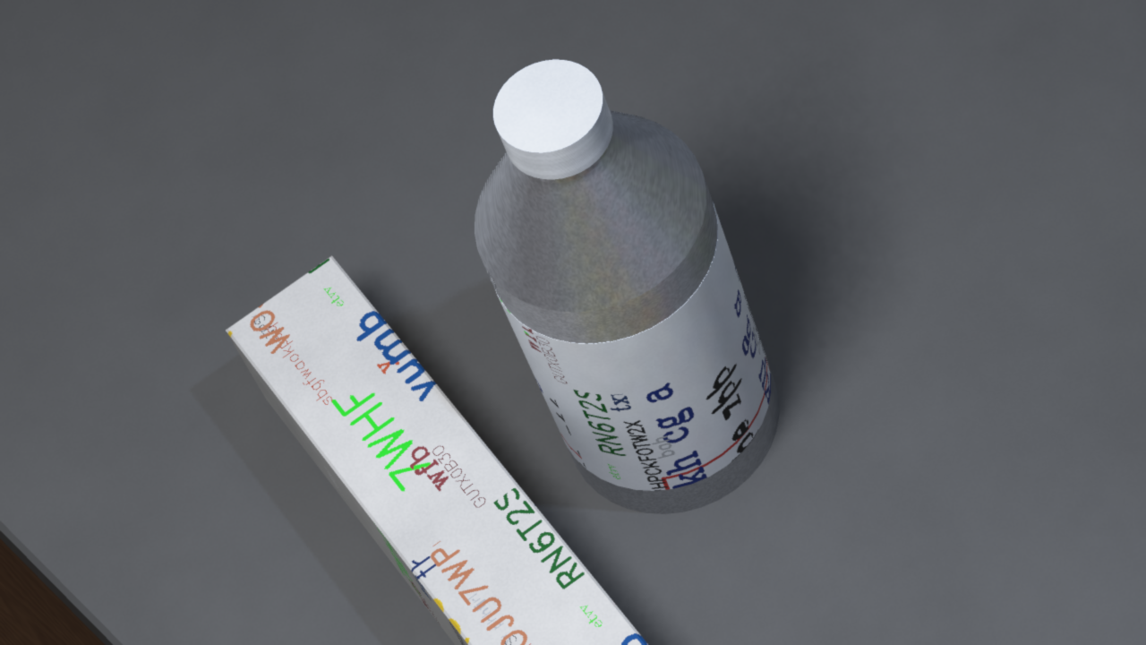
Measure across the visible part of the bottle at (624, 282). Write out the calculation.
Physical span ~ 6.5 cm
Endpoints: (513, 330), (725, 239)
Apparent span = sqrt((725 - 513)**2 + (330 - 239)**2) = 231 px
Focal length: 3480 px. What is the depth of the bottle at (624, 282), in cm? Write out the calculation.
Depth = focal length * physical span / apparent span = 3480 * 6.5 / 231 = 97.9 cm
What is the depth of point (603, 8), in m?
1.156
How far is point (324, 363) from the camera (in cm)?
105.2
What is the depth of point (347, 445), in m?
1.035
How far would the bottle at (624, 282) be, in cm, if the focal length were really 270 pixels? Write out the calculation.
Depth = focal length * physical span / apparent span = 270 * 6.5 / 231 = 7.6 cm
